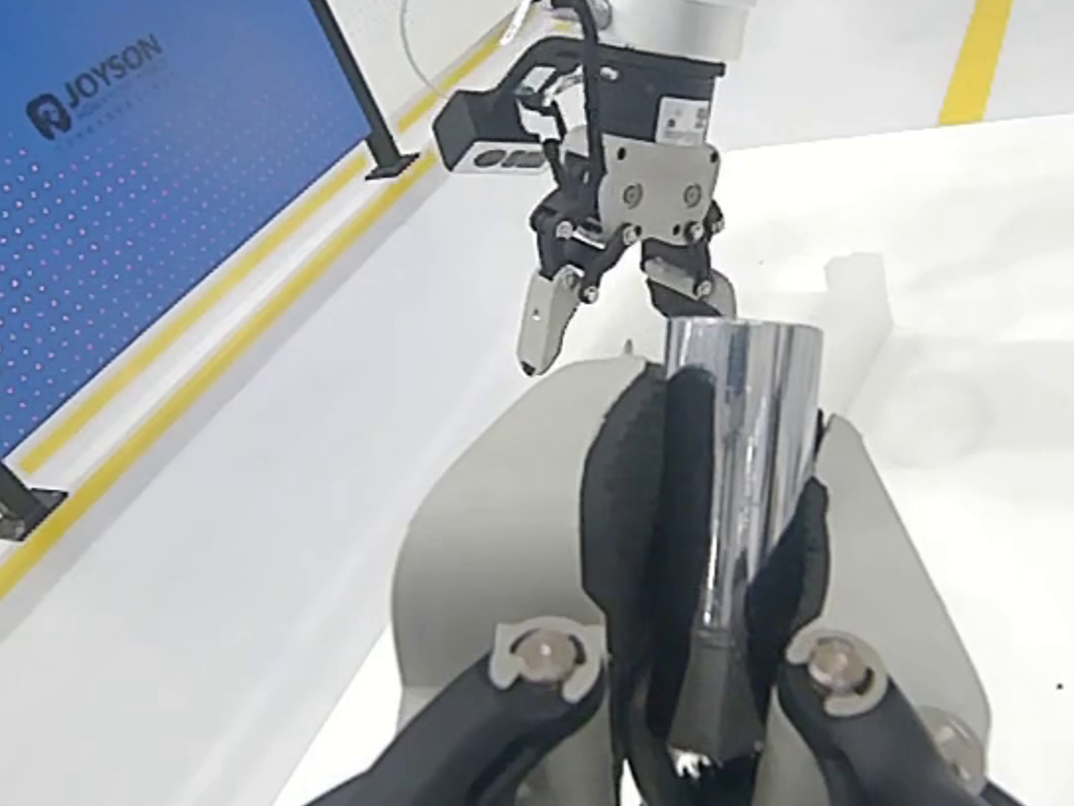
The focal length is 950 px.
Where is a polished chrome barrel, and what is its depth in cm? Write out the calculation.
Pixel: (743, 384)
Edge pixels: (744, 321), (744, 755)
Size in the image = 755 - 321 = 434 px
Real size ≈ 5.0 cm
Distance = focal length × real size / size in the image = 950 × 5.0 / 434 = 10.9 cm
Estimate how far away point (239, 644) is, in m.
1.47
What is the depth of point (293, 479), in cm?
178.4
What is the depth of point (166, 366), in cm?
232.0
